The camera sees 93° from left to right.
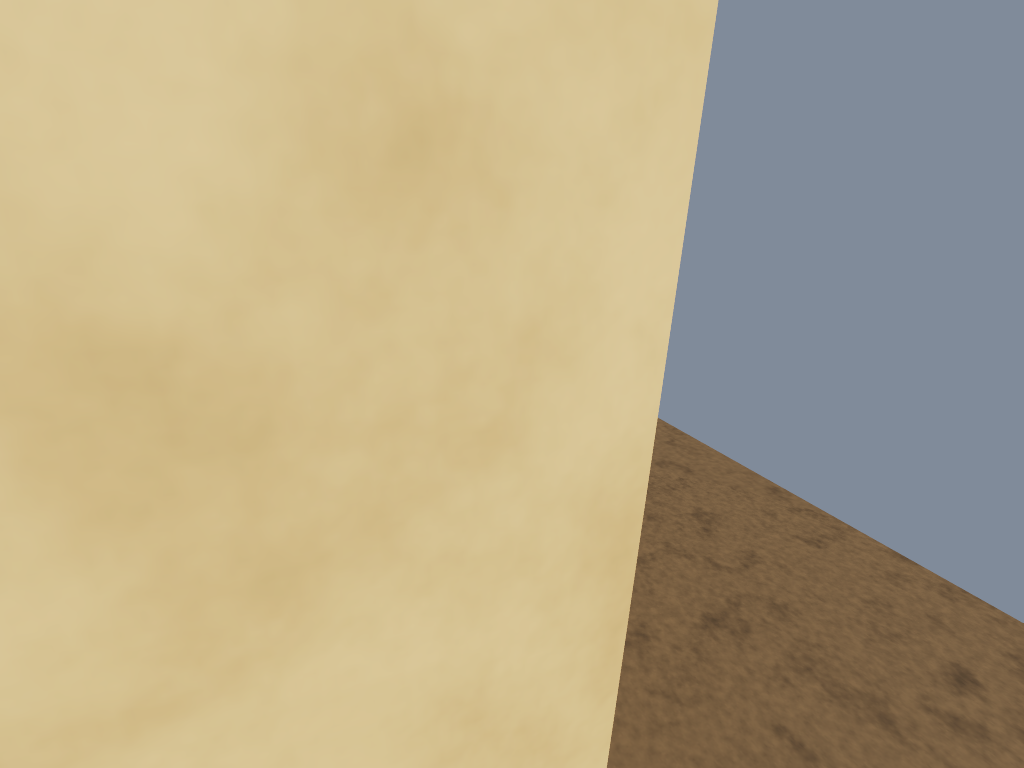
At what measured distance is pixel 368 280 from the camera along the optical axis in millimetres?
394

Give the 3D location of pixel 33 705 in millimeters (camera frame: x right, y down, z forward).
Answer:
(-386, 259, 393)

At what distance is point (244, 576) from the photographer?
1.408 feet

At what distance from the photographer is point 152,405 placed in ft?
1.19

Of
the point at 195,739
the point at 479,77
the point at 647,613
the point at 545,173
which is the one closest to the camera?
the point at 479,77

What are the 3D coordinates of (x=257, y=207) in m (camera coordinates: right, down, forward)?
(-0.182, -0.126, 0.349)

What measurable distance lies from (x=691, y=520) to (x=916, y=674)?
1.08 meters

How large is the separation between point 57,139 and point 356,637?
1.533 feet

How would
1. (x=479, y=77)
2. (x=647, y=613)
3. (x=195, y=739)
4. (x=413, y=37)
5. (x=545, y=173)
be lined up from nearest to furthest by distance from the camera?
1. (x=413, y=37)
2. (x=479, y=77)
3. (x=545, y=173)
4. (x=195, y=739)
5. (x=647, y=613)

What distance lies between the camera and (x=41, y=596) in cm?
37.1

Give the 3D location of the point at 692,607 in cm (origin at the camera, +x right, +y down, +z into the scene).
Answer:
(77.5, 95.9, 209.4)

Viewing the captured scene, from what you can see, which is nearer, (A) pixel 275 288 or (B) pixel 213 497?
(A) pixel 275 288

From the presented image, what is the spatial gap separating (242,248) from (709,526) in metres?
2.79

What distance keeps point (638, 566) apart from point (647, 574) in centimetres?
6.1

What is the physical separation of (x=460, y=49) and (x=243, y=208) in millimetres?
200

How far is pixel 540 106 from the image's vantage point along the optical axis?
0.41 meters

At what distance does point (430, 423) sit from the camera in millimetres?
454

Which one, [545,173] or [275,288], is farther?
[545,173]

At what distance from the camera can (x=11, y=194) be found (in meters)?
0.30

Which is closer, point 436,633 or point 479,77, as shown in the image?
point 479,77

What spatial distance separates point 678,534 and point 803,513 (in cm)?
84.6

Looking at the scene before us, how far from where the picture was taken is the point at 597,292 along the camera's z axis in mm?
482

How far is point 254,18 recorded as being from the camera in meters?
0.32
